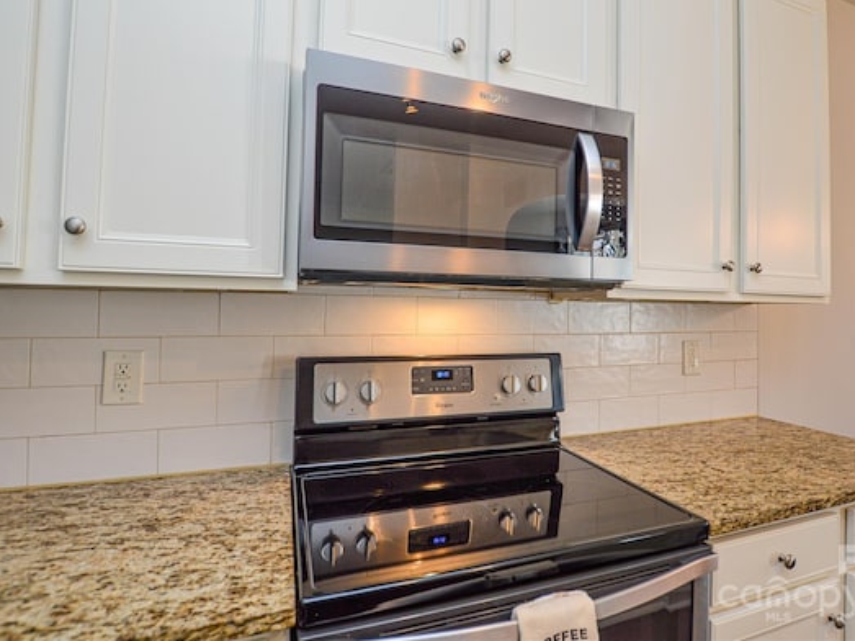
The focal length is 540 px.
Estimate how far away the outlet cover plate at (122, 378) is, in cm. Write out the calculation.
Edge pixels: (122, 350), (122, 405)
Actual size ≈ 12.0 cm
Size in the image = 405 − 350 = 55 px
Depth = focal length × actual size ÷ size in the image = 540 × 12.0 ÷ 55 = 117.8 cm
